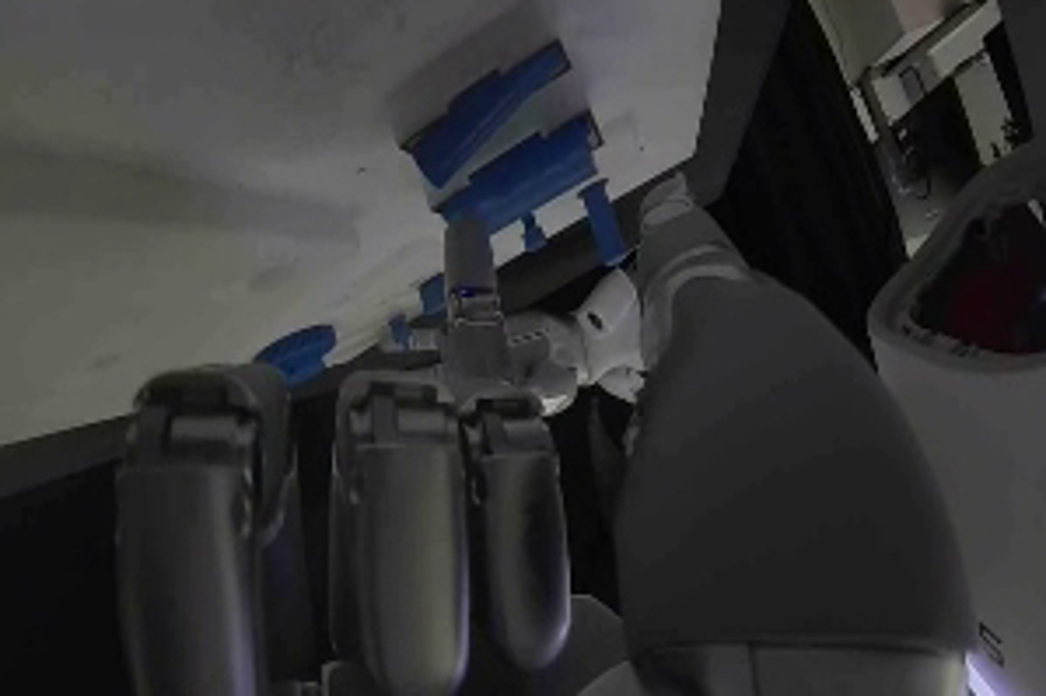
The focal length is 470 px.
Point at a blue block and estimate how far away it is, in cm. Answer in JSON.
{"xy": [477, 113], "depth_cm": 13.4}
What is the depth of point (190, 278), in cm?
12.8
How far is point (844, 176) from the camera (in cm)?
118.6
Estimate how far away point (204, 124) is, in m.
0.09
